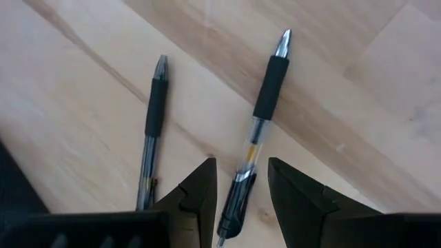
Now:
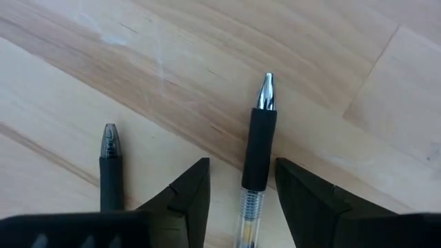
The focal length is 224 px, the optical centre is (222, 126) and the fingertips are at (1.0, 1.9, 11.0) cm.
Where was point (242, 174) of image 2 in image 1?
[254, 108]
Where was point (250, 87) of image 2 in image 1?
[271, 41]
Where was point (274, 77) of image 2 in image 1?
[292, 33]
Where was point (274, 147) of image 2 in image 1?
[283, 90]
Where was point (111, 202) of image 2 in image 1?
[155, 118]
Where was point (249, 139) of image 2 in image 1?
[263, 82]
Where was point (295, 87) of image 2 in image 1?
[307, 45]
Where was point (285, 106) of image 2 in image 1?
[297, 59]
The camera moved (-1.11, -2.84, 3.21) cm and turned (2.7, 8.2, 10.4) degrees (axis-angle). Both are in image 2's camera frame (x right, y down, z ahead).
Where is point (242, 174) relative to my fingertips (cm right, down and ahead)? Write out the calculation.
Same point in image 1: (254, 108)
Lens distortion: small
Without the rotation = (254, 108) rotated by (-2.7, -8.2, -10.4) degrees = (219, 116)
Shift in y = 116 − 174 = -58 px
Pixels from centre = 116 − 126 = -10 px
Depth = (focal length × move down − pixels from centre × move ahead) / shift = (224 × (-2.84) − (-10) × 3.21) / (-58) = (-636.16 − (-32.1)) / (-58) = -604.06 / (-58) = 10.4 cm
Right of the camera = (x − centre x) × depth / focal length = (242 − 222) × 10.4 / 224 = 0.9 cm
Down from the camera = (y − centre y) × depth / focal length = (174 − 126) × 10.4 / 224 = 2.2 cm
From the fingertips = (right, down, depth) − fingertips = (0.9, 2.2, 10.4) − (1.0, 1.9, 11.0) = (-0.1, 0.3, -0.6) cm
Would the fingertips close on that exact spot? yes
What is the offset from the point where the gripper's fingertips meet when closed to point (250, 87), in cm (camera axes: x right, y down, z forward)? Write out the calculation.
Same point in image 1: (271, 41)
Lens distortion: small
Without the rotation = (271, 41) rotated by (-2.7, -8.2, -10.4) degrees = (223, 50)
Shift in y = 50 − 87 = -37 px
Pixels from centre = 50 − 126 = -76 px
Depth = (focal length × move down − pixels from centre × move ahead) / shift = (224 × (-2.84) − (-76) × 3.21) / (-37) = (-636.16 − (-243.96)) / (-37) = -392.2 / (-37) = 10.6 cm
Right of the camera = (x − centre x) × depth / focal length = (250 − 222) × 10.6 / 224 = 1.3 cm
Down from the camera = (y − centre y) × depth / focal length = (87 − 126) × 10.6 / 224 = -1.8 cm
From the fingertips = (right, down, depth) − fingertips = (1.3, -1.8, 10.6) − (1.0, 1.9, 11.0) = (0.3, -3.7, -0.4) cm
Would the fingertips close on that exact spot? no
